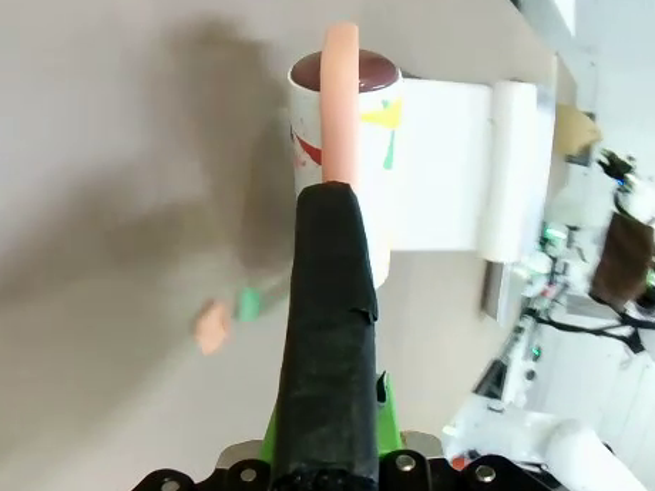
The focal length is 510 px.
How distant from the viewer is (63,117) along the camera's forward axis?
0.460ft

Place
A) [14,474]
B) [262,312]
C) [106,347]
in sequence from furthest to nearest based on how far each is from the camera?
[262,312]
[106,347]
[14,474]

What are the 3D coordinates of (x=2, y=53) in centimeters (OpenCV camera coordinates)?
(-9.0, -5.6, 11.7)

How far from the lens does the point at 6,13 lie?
0.376ft

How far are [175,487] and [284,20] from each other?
200 millimetres

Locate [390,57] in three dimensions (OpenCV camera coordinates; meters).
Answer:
(0.042, -0.124, 0.324)

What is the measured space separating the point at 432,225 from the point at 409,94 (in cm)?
8.0

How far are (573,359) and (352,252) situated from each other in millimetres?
4151

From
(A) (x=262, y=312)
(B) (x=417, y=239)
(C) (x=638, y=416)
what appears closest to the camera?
(A) (x=262, y=312)

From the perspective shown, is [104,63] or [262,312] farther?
[262,312]

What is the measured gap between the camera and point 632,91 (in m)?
3.078

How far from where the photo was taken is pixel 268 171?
0.235 meters

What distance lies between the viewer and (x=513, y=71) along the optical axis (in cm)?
64.7

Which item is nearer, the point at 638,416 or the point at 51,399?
the point at 51,399

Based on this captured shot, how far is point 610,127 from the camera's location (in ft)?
10.564

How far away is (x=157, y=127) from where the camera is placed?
0.572 ft

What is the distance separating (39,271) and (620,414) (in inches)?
174.56

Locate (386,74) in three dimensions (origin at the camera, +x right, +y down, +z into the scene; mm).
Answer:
(22, -63, 183)

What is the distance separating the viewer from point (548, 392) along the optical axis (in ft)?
12.625

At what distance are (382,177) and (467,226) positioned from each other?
0.424ft

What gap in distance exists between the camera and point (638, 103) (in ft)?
10.089

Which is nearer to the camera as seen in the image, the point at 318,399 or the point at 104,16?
the point at 318,399

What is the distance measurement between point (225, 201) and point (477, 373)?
701 mm
